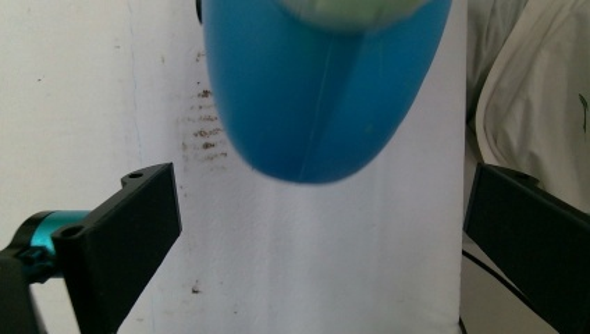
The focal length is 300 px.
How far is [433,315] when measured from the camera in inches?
11.78

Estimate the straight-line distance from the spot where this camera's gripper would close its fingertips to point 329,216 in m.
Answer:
0.176

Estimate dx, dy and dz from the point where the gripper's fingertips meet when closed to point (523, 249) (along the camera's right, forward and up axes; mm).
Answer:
(49, -36, -14)

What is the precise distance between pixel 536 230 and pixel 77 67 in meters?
0.325

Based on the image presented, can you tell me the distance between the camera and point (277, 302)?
0.941 ft

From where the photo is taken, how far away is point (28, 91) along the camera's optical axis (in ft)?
0.843

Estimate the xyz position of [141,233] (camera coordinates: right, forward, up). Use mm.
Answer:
(-40, 77, -17)

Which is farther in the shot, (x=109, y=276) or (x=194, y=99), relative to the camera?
(x=194, y=99)

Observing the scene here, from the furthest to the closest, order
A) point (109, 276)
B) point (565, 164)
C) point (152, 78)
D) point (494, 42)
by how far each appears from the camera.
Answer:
point (494, 42), point (565, 164), point (152, 78), point (109, 276)

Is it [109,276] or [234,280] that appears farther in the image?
[234,280]

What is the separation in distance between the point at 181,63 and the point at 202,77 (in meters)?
0.021

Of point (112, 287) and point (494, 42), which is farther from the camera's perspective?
point (494, 42)

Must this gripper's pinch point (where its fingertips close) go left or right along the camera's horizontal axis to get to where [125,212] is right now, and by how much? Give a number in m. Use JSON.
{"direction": "left", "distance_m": 0.050}

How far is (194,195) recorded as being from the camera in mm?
273

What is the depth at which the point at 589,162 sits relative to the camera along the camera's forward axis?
13.16 inches

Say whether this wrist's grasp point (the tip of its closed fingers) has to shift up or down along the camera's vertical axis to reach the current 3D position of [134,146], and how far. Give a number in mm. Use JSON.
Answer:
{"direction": "up", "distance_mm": 25}

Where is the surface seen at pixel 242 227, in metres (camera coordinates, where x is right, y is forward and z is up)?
(-0.048, 0.279, -0.056)

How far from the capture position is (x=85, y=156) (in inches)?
10.40

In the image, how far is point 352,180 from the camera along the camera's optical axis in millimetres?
282

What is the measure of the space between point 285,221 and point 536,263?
220mm

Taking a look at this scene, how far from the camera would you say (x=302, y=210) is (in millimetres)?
281

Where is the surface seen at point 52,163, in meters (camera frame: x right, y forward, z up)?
(-0.213, 0.263, 0.003)

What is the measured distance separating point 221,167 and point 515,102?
0.371 metres

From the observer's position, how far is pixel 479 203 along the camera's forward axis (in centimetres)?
9.4

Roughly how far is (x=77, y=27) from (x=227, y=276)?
0.835 ft

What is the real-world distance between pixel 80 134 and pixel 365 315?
0.312 m

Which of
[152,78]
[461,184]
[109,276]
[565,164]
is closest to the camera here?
[109,276]
